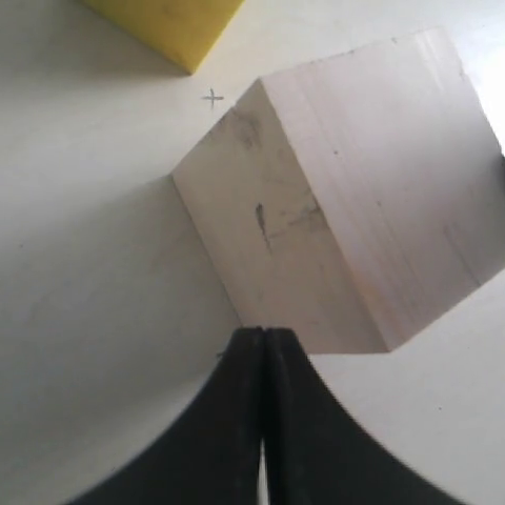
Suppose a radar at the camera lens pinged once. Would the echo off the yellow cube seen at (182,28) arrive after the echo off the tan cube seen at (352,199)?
yes
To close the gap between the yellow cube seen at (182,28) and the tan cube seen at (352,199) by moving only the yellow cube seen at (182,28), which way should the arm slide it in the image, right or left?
right
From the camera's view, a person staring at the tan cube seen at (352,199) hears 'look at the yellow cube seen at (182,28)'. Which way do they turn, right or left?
left
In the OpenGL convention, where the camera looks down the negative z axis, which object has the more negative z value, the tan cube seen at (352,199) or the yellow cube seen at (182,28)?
the yellow cube
